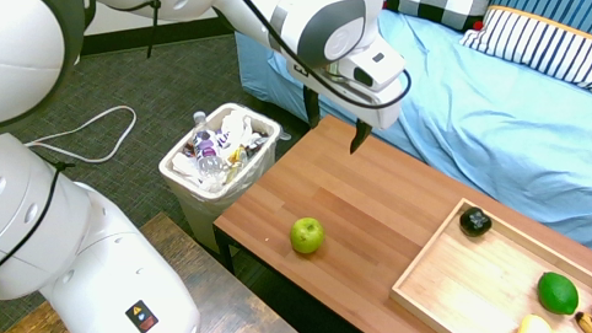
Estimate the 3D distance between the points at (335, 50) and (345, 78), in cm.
14.3
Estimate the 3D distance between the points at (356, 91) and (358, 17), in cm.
16.1
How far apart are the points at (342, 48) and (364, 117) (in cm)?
18.2
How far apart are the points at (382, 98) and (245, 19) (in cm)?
22.0
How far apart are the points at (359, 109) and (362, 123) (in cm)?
3.1
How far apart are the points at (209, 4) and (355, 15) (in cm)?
23.4
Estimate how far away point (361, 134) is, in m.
0.79
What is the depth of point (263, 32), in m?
0.61
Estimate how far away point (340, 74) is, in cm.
71.4
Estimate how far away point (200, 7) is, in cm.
39.5
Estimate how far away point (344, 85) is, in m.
0.73
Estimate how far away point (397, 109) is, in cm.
72.3
